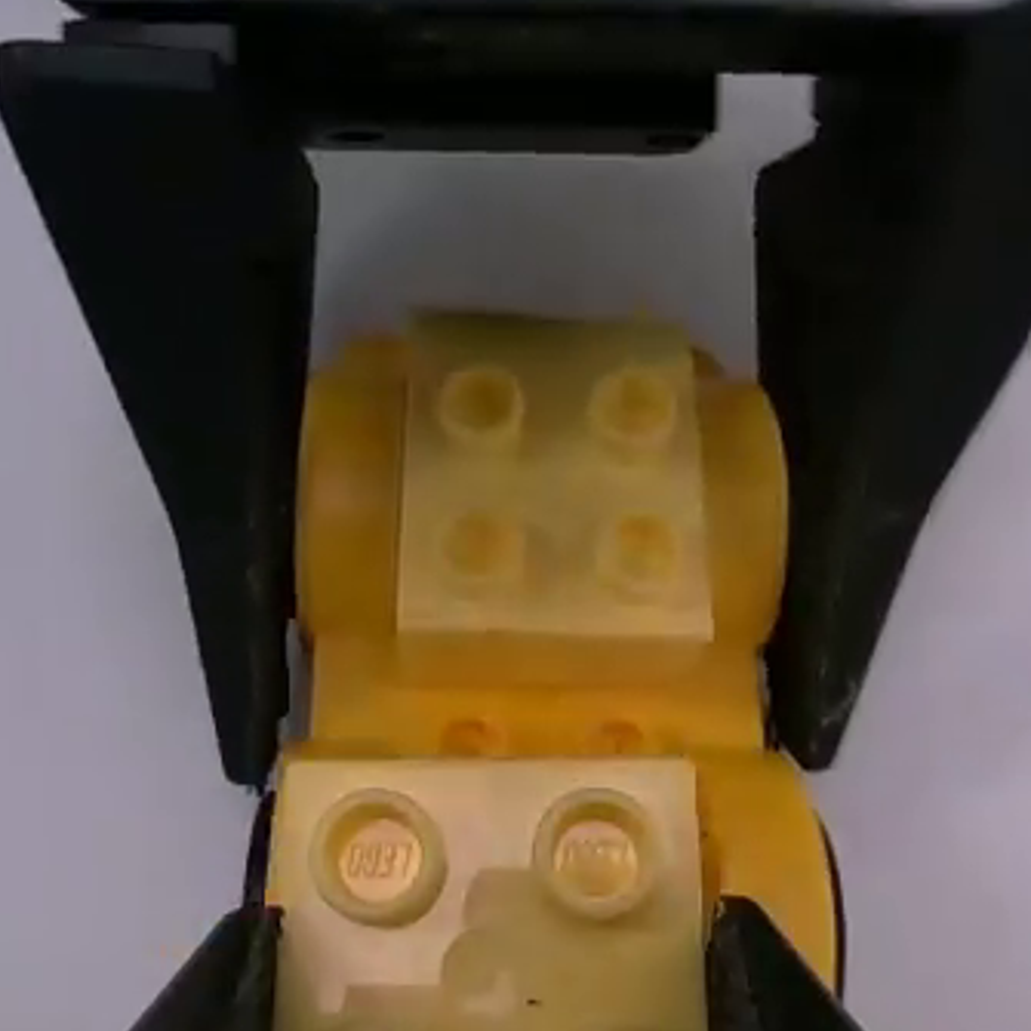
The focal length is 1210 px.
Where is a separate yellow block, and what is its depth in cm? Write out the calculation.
Pixel: (552, 506)
Edge pixels: (552, 679), (563, 322)
Apparent size = sqrt((563 - 552)^2 + (679 - 322)^2) = 357 px
True size ≈ 3.9 cm
Distance = focal length * true size / apparent size = 1210 * 3.9 / 357 = 13.2 cm
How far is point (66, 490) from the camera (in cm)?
16.6
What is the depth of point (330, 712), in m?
0.131
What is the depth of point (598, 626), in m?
0.123
